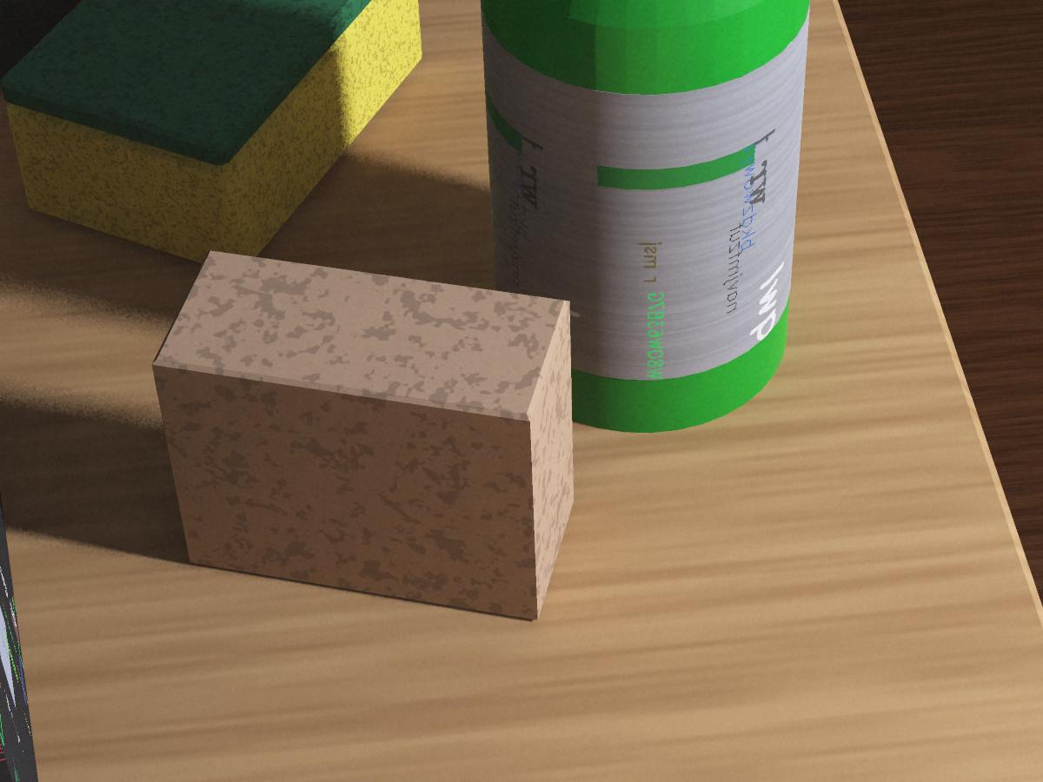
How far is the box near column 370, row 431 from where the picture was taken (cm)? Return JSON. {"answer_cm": 41.7}
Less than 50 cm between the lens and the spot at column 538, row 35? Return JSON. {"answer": true}
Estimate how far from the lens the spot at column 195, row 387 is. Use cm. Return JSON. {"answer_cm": 41.9}
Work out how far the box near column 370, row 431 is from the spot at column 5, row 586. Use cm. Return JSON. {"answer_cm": 7.6}
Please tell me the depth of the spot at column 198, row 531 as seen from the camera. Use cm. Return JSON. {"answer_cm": 44.8}
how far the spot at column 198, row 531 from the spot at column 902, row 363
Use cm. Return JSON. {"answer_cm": 14.9}
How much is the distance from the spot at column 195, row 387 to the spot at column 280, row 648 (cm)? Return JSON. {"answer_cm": 5.5}
